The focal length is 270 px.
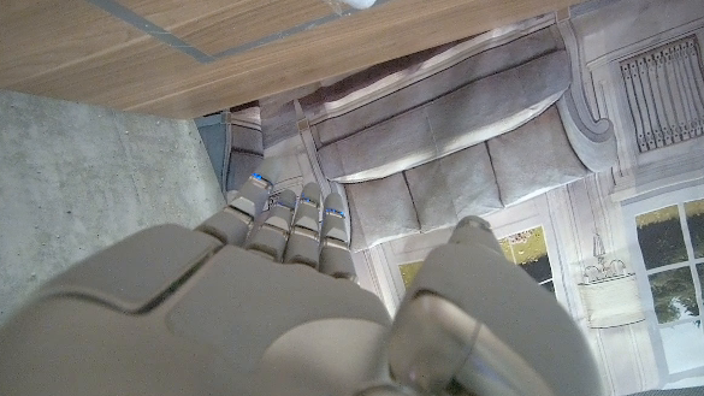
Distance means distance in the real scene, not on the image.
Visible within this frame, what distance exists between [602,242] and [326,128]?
691 millimetres

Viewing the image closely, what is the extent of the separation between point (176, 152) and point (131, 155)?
124mm

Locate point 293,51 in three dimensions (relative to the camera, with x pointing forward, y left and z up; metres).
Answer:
(0.443, 0.097, 0.222)

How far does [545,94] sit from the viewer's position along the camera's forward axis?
587mm

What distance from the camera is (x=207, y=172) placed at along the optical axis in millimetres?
724

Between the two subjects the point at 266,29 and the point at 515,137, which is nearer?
the point at 266,29

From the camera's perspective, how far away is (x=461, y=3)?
1.392ft

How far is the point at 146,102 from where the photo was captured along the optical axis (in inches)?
19.73

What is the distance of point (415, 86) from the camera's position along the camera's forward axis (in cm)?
63.3

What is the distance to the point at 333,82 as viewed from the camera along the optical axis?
0.646 meters

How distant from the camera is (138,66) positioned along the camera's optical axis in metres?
0.368

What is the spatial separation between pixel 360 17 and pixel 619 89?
596 mm

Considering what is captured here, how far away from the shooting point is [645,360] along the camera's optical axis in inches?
25.03

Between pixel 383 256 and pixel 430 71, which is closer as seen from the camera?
pixel 430 71

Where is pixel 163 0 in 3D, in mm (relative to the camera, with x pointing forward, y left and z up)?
(262, 184, 177)

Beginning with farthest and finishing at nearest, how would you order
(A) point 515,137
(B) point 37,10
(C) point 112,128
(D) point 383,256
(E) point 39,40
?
(D) point 383,256, (A) point 515,137, (C) point 112,128, (E) point 39,40, (B) point 37,10

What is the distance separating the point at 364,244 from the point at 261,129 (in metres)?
0.374

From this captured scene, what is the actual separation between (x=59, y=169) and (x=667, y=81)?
3.678 ft

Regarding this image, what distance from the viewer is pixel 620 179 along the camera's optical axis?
0.601 m

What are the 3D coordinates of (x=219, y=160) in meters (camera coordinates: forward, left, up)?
(0.674, 0.334, 0.087)

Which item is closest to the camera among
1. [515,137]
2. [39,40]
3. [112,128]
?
[39,40]

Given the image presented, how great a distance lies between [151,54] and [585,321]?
99.4 centimetres

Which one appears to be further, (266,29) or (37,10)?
(266,29)
